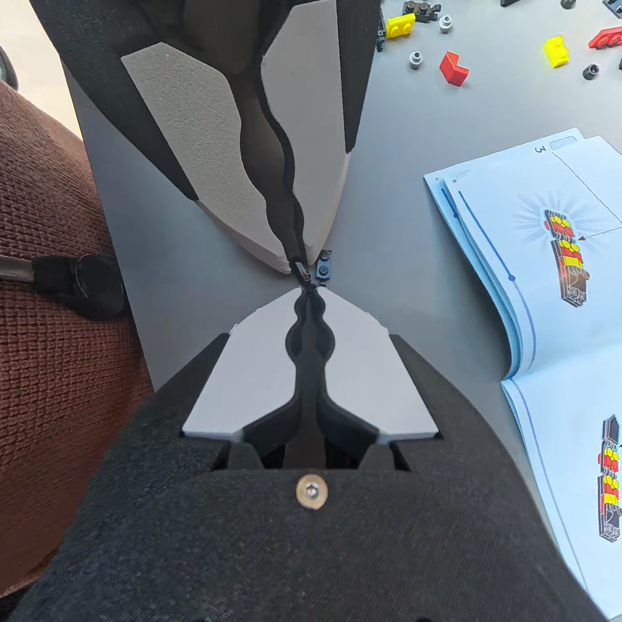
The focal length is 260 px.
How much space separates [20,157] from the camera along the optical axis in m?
0.120

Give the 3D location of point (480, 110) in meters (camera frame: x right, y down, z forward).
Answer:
(0.103, -0.122, 0.159)

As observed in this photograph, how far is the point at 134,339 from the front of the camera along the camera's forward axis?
0.155 metres

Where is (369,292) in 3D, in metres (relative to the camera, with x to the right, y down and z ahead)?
(0.033, -0.011, 0.149)

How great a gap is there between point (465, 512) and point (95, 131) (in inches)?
8.96

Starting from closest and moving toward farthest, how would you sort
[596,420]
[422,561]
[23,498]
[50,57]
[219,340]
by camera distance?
[422,561] < [219,340] < [23,498] < [596,420] < [50,57]

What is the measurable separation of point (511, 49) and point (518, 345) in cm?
18.3

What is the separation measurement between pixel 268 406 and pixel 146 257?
12.3 cm

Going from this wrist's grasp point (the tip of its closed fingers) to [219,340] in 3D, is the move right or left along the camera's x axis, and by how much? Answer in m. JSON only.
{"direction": "left", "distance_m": 0.031}

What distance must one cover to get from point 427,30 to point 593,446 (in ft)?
0.864

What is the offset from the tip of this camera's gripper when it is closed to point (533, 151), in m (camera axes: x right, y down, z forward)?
(0.135, -0.086, 0.014)

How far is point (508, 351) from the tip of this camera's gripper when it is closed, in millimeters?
118

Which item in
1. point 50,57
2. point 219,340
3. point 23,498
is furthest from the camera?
point 50,57

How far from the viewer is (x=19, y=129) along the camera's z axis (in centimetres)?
12.8

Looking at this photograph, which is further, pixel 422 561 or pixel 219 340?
pixel 219 340

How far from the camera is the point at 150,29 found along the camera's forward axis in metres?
0.071

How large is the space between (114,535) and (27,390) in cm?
9.7

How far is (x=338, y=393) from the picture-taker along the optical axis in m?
0.073

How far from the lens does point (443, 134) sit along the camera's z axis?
157mm

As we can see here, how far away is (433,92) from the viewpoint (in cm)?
15.8

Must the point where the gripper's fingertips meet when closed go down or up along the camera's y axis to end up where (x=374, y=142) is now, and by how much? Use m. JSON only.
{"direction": "up", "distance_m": 0.090}

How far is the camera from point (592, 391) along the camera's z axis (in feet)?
0.481

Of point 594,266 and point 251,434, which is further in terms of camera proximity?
point 594,266

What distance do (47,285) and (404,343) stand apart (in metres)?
0.143

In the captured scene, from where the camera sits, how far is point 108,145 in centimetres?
14.8

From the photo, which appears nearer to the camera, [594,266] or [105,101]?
[105,101]

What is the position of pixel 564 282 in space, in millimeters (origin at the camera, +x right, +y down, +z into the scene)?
(123, -14, 126)
